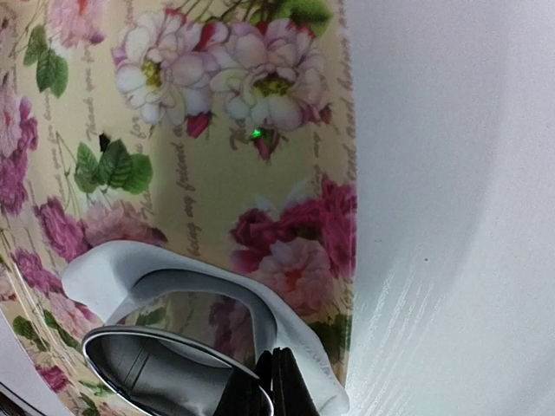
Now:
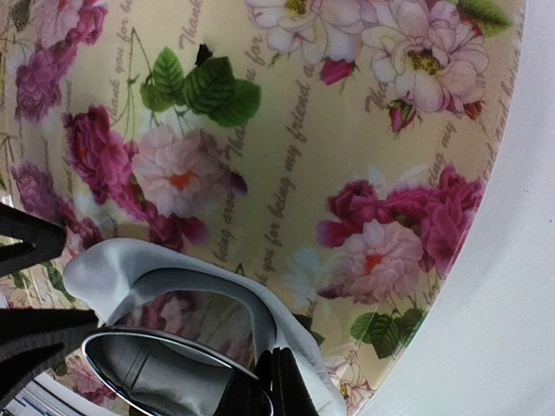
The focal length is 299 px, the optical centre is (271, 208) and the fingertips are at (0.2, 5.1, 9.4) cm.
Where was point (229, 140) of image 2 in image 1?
[141, 204]
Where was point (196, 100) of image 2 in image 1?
[110, 178]
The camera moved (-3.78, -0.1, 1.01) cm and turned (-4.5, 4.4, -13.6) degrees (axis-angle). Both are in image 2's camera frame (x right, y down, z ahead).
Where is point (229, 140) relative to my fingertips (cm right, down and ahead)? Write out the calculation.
Same point in image 1: (141, 204)
Lens distortion: small
Corrected for the turn = (141, 204) rotated by (4.5, -4.4, 13.6) degrees = (119, 145)
Shift in x = 119 - 229 = -110 px
Pixels from centre = 119 - 271 = -152 px
Depth = (focal length · move right - pixels from centre · move ahead) / shift = (299 · (-3.78) - (-152) · 1.01) / (-110) = (-1130.22 - (-153.52)) / (-110) = -976.7 / (-110) = 8.9 cm
Right of the camera = (x - centre x) · depth / focal length = (229 - 271) · 8.9 / 299 = -1.3 cm
Down from the camera = (y - centre y) · depth / focal length = (140 - 208) · 8.9 / 299 = -2.0 cm
From the fingertips = (right, down, depth) - fingertips = (-1.3, -2.0, 8.9) - (0.2, 5.1, 9.4) = (-1.5, -7.1, -0.5) cm
Between the fingers? no
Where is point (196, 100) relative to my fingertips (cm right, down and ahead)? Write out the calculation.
Same point in image 1: (110, 178)
Lens distortion: too large to triangulate
Depth by eye ≈ 8.0 cm
Right of the camera ≈ -2.1 cm
Down from the camera ≈ -3.1 cm
From the fingertips = (right, down, depth) - fingertips = (-2.1, -3.1, 8.0) - (0.2, 5.1, 9.4) = (-2.3, -8.2, -1.4) cm
Between the fingers? no
